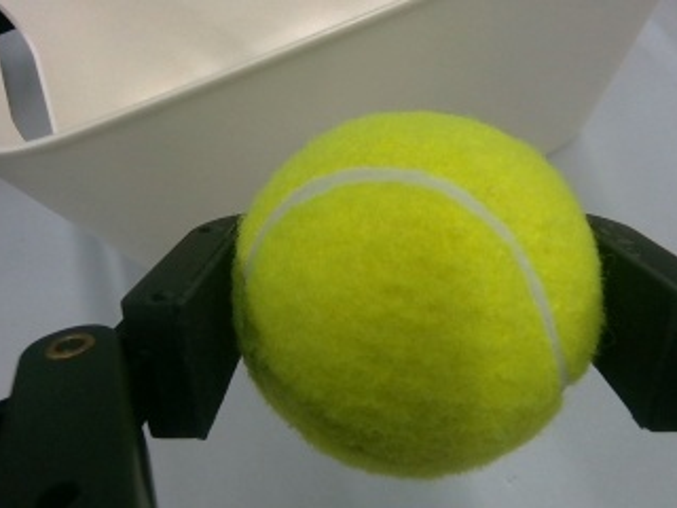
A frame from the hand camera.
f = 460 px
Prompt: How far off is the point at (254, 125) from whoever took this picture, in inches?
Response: roughly 5.1 in

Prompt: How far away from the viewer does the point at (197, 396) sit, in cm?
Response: roughly 7.4 cm

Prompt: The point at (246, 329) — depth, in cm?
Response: roughly 8.3 cm

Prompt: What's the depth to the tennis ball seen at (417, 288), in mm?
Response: roughly 67 mm

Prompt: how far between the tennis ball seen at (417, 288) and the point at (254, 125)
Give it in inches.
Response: roughly 3.2 in

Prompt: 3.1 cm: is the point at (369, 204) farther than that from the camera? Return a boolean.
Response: true

